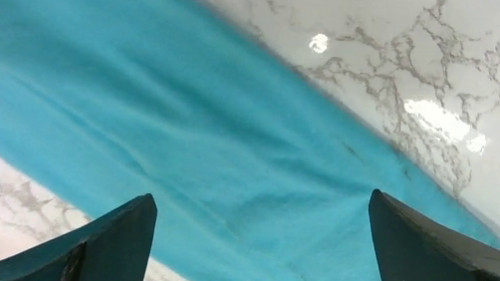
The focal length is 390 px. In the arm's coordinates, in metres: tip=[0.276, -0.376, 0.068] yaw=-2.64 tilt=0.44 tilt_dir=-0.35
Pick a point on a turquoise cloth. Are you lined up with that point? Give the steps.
Turquoise cloth: pixel (85, 68)
Spot straight below the gripper: (295, 133)
Gap right in the image ≈ -0.119 m
Gap up in the image ≈ 0.023 m
Image right, in the arm's axes = (cos(yaw), sin(yaw)) = (cos(-2.64), sin(-2.64)) = (-0.877, -0.481)
Image up, in the arm's axes = (-sin(yaw), cos(yaw)) = (0.481, -0.877)
Move = gap right * image right + gap up * image up = -0.119 * (-0.877, -0.481) + 0.023 * (0.481, -0.877) = (0.115, 0.037) m
Target = tip + move = (0.276, -0.376) + (0.115, 0.037) = (0.391, -0.339) m
Distance to move = sqrt(0.115^2 + 0.037^2) = 0.121 m
Lined up (within 0.02 m)? 0.121 >= 0.02, so no
